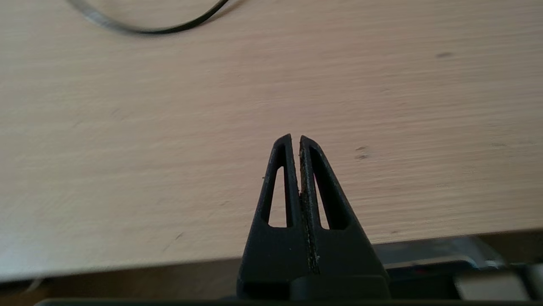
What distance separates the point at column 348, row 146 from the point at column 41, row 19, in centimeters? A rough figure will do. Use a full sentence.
Measured in 3D, the distance from the point at column 348, row 146 to the point at column 41, row 19 is 32 centimeters.

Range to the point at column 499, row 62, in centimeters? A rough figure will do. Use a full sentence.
Seen from the camera, the point at column 499, row 62 lies at a depth of 26 centimeters.

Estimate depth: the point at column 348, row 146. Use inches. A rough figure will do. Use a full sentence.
The distance between the lens and the point at column 348, row 146 is 10 inches.

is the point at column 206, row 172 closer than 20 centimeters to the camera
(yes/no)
No

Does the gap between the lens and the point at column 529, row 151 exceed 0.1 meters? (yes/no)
Yes

